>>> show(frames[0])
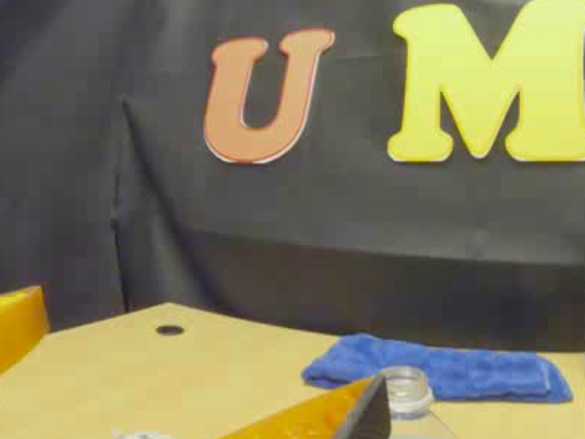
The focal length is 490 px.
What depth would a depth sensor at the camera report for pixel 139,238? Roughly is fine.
About 130 centimetres.
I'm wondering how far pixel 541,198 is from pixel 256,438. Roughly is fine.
About 66 centimetres.
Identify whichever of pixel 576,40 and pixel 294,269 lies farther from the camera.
Pixel 294,269.
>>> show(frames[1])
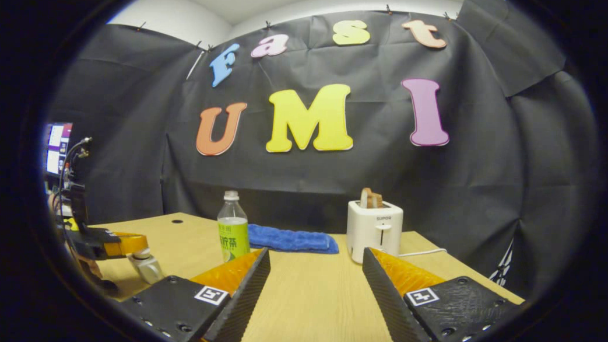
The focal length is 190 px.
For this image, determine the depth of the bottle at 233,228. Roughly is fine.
About 32 centimetres.
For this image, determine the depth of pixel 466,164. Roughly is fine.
About 49 centimetres.
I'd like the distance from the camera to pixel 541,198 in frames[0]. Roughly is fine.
About 64 centimetres.
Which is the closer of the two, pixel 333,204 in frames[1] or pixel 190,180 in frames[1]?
Pixel 333,204 in frames[1].
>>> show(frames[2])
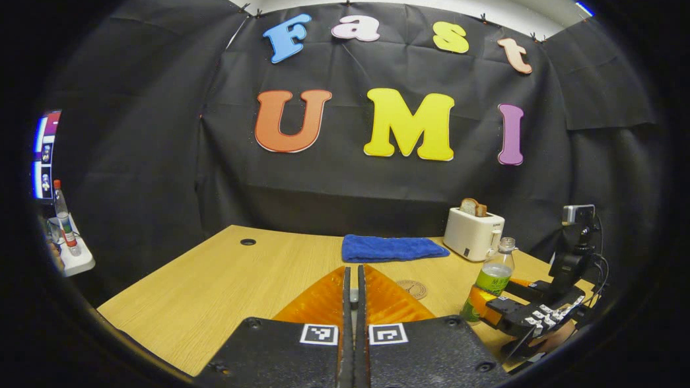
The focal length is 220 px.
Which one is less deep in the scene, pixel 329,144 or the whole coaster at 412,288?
The whole coaster at 412,288.
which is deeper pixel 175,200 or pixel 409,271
Pixel 175,200.
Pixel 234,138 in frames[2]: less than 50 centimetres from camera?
No.
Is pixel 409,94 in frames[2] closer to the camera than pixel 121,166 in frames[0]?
Yes.
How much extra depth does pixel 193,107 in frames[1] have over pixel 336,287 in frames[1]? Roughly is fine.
About 73 centimetres.
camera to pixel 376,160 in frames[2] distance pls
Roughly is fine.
About 71 centimetres.
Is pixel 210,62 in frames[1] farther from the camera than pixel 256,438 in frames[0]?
Yes.
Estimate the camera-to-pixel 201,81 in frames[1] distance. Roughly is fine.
About 107 centimetres.
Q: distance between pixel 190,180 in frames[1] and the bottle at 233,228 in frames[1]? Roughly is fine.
About 81 centimetres.
